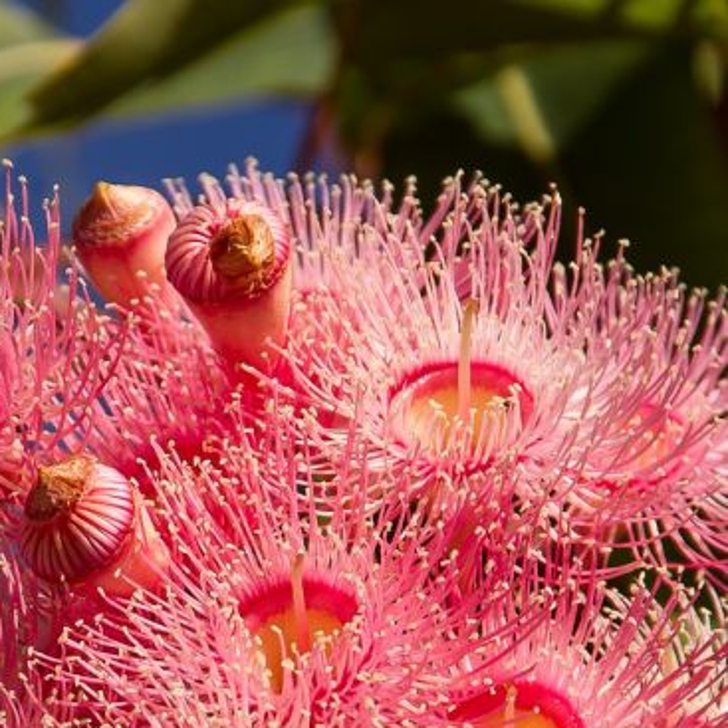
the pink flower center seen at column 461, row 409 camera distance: 29.9 cm
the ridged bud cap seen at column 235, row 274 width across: 1.1 cm
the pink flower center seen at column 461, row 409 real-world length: 1.3 cm
